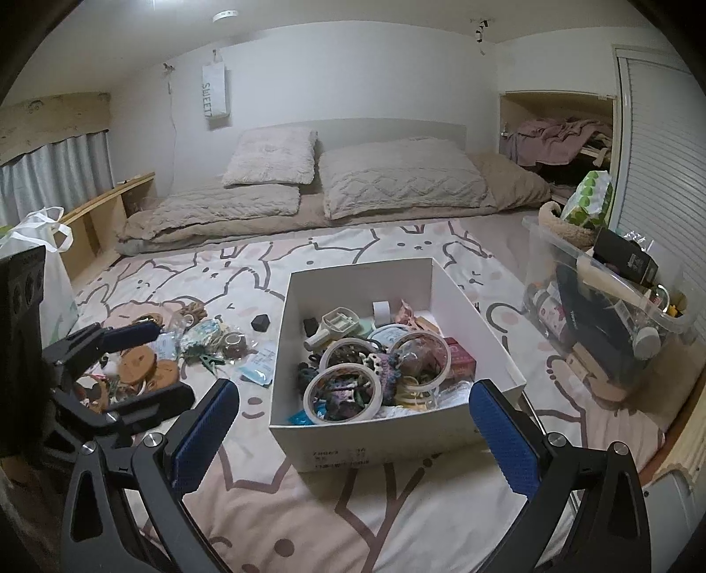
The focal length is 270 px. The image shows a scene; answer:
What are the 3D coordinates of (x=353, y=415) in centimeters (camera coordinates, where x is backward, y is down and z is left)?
(-27.9, 12.4, 0.3)

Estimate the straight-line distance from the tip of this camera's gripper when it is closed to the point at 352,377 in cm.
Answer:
21.4

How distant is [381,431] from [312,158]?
3.695ft

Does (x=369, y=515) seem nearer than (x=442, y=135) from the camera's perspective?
Yes

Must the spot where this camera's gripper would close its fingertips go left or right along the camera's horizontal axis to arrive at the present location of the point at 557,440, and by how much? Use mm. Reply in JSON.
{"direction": "right", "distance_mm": 63}

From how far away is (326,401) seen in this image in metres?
0.30

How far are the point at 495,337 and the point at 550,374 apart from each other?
19.4 cm

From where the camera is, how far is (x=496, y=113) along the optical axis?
1142mm

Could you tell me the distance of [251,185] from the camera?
3.287 ft

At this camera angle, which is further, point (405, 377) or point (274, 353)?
point (274, 353)

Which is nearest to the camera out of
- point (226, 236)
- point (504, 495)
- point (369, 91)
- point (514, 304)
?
point (504, 495)

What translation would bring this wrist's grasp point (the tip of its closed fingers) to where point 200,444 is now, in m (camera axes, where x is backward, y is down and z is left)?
(0.061, 0.010, 0.051)

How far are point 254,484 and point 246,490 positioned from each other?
1.4 cm

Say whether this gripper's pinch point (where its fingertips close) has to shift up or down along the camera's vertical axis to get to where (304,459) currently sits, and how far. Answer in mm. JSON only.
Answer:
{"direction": "down", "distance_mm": 135}

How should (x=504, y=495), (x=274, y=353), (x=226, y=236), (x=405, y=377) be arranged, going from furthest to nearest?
(x=226, y=236)
(x=274, y=353)
(x=405, y=377)
(x=504, y=495)

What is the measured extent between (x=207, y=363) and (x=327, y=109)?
4.114 feet

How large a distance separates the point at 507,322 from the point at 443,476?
34.5cm

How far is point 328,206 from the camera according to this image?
3.162 ft

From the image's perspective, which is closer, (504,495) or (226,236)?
(504,495)

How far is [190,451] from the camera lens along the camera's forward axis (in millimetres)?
62

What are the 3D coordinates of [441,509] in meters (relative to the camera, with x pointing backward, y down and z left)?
(-0.225, 0.229, -0.095)

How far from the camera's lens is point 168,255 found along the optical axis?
84.7 centimetres

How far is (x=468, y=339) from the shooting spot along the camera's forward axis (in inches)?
14.56

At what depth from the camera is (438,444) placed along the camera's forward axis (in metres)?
0.27

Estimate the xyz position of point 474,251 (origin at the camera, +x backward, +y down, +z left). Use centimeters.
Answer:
(-72.2, -14.5, -34.3)

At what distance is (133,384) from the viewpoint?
0.36 metres

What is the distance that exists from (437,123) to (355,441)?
1.50 meters
